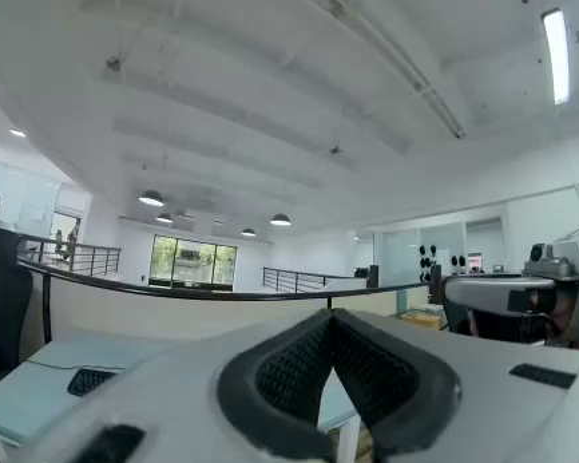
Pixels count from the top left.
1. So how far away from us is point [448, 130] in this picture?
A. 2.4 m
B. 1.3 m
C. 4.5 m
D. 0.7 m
A.
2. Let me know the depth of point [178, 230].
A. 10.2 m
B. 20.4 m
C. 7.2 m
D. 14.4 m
C.
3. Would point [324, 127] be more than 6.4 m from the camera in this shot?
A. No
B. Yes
A.
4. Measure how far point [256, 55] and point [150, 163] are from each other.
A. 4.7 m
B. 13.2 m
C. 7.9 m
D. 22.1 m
A.
